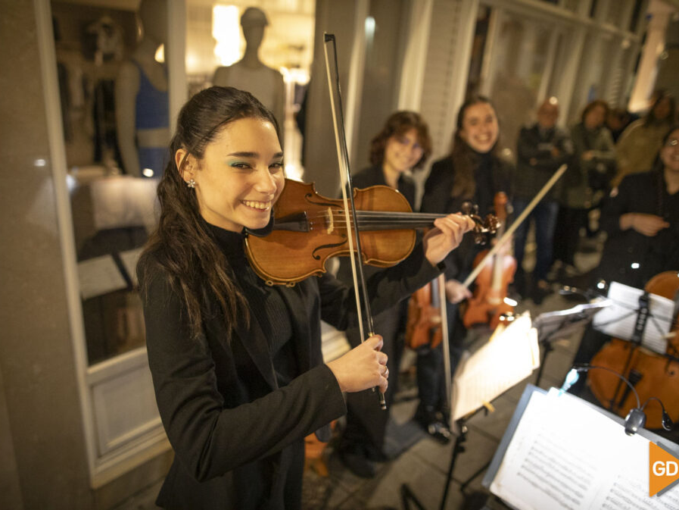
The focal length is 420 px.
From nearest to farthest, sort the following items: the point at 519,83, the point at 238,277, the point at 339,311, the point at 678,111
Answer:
1. the point at 238,277
2. the point at 339,311
3. the point at 678,111
4. the point at 519,83

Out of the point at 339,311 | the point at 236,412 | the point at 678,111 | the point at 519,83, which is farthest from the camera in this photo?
the point at 519,83

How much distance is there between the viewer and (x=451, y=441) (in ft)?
8.83

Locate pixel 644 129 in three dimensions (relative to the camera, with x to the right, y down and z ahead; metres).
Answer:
(3.05, -1.25, 4.26)

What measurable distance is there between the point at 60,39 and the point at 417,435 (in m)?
2.75

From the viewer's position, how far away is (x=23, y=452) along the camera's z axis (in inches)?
68.1

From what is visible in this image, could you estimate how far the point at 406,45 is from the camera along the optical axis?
3160 millimetres

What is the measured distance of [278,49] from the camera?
2389 millimetres

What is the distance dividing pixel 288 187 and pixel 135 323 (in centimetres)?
139

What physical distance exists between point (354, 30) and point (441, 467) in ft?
8.99

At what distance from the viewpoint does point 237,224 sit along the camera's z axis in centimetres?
107

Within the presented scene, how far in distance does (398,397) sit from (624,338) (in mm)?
1459

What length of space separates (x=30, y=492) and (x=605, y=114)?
5.86 metres

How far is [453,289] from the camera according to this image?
90.1 inches

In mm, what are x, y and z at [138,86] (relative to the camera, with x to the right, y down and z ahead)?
(-909, -761, 1905)

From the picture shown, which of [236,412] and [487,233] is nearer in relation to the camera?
[236,412]

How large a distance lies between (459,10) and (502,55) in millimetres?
1638

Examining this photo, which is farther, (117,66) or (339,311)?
(117,66)

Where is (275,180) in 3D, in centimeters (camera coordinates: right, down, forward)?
(-15, -18, 100)

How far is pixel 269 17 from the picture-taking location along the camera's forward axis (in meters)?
2.37

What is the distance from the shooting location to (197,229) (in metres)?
1.02

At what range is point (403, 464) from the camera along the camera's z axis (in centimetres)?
248

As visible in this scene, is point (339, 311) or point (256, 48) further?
point (256, 48)
